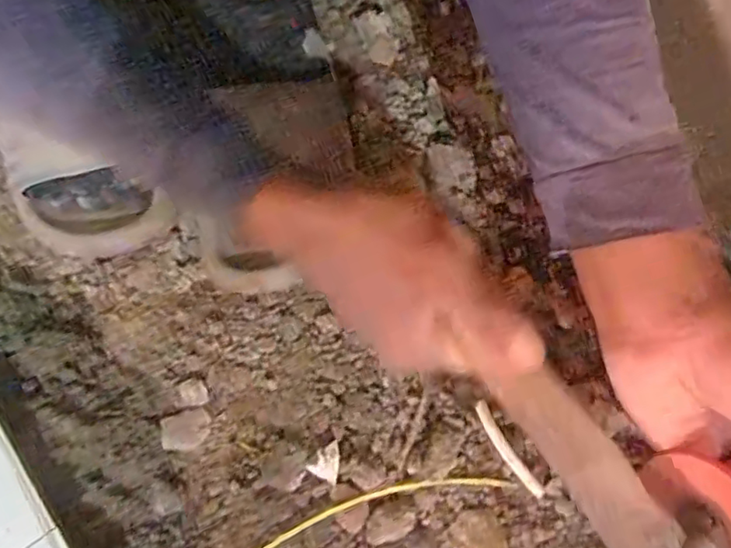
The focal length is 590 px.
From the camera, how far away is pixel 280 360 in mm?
446

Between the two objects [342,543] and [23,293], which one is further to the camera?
[23,293]

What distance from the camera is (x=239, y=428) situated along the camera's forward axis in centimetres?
42.6

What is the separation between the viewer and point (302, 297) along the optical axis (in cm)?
46.6

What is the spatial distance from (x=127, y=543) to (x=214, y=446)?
7.5cm

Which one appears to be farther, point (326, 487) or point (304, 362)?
point (304, 362)

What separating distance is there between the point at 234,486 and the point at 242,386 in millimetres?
68

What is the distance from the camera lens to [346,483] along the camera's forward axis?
389 mm

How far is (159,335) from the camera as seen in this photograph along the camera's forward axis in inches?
17.95

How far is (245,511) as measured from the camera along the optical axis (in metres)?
0.405

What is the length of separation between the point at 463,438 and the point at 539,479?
58 millimetres

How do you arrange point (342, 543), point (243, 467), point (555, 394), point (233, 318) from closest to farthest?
1. point (555, 394)
2. point (342, 543)
3. point (243, 467)
4. point (233, 318)

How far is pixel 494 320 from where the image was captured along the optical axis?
0.897ft

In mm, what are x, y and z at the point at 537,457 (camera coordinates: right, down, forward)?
(117, 125, 386)

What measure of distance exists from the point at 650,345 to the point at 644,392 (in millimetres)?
27

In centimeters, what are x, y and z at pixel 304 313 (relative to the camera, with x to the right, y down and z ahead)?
(-4.4, 3.1, 46.1)

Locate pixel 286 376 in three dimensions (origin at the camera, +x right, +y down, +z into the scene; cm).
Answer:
(-5.6, 7.5, 44.0)

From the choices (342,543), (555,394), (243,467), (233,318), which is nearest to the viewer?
(555,394)

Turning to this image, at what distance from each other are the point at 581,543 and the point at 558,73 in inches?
11.44

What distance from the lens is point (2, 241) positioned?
50.4 centimetres

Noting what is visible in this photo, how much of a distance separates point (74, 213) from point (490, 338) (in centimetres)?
34.7

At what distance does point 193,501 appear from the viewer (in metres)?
0.408

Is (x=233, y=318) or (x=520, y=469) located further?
(x=233, y=318)
